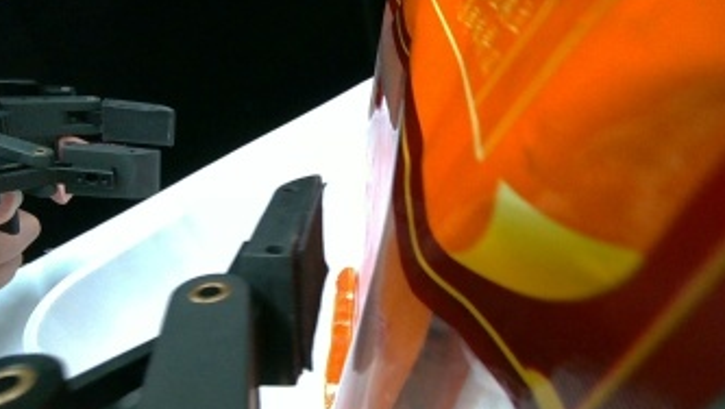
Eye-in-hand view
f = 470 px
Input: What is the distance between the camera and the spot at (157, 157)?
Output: 22.4 centimeters
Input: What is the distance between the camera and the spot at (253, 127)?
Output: 117.3 centimeters
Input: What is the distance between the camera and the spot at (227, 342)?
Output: 6.3 centimeters
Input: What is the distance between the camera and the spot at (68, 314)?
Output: 17.5 centimeters
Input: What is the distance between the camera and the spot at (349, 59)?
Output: 130.6 centimeters
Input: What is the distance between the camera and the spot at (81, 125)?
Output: 26.7 centimeters
